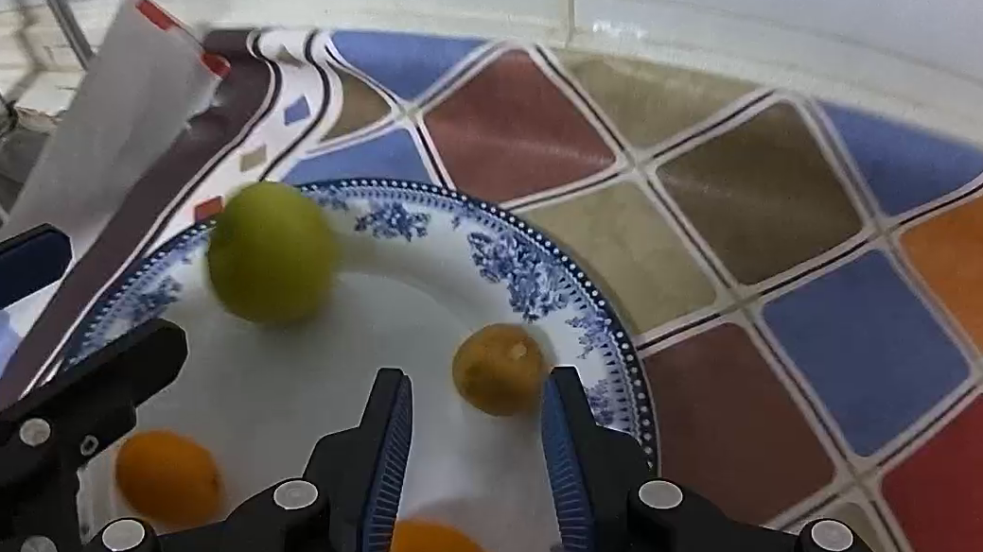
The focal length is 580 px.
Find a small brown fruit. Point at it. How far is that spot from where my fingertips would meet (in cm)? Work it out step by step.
Where the fingertips would meet: pixel (480, 389), depth ≈ 12.9 cm
Small brown fruit: pixel (499, 355), depth ≈ 16.6 cm
Forward = object depth - fingertip depth = 16.6 - 12.9 = 3.7 cm
Right of the fingertips ≈ 0.6 cm
Down from the fingertips ≈ 0.0 cm
Total distance = √(forward² + right² + down²) = √(3.7² + 0.6² + 0.0²) = 3.7 cm
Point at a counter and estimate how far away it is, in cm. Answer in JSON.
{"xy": [847, 240], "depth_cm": 19.8}
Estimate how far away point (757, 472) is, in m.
0.151
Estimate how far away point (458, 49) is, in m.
0.239
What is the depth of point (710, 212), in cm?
21.6
